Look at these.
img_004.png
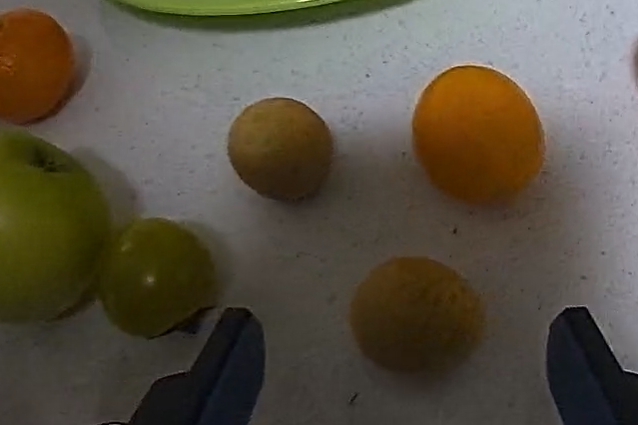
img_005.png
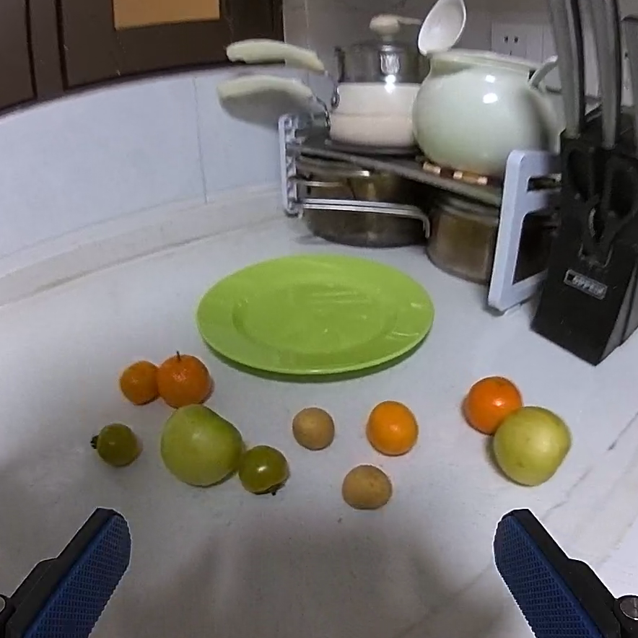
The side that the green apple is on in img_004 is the left.
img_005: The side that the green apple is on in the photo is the left.
